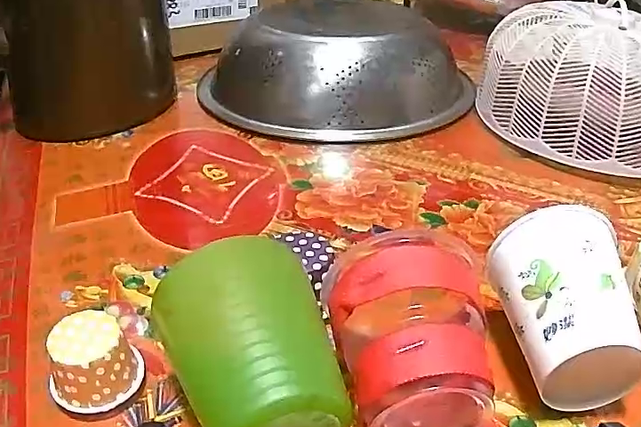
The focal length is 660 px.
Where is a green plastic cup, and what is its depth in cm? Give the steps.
Location: (235, 315)
Edges: (183, 391), (323, 325)
Size in the image = √((323 - 183)² + (391 - 325)²) = 155 px
Real size ≈ 6.2 cm
Distance = focal length · real size / size in the image = 660 · 6.2 / 155 = 26.4 cm
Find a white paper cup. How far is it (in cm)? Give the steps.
Location: (556, 267)
Edges: (531, 212), (616, 400)
Size in the image = √((616 - 531)² + (400 - 212)²) = 206 px
Real size ≈ 9.9 cm
Distance = focal length · real size / size in the image = 660 · 9.9 / 206 = 31.7 cm
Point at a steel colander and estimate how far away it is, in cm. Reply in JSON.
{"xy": [338, 70], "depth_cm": 51.2}
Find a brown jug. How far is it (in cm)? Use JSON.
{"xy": [81, 30], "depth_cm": 46.6}
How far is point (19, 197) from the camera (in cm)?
43.3
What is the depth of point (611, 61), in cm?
46.2
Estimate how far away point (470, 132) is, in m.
0.542
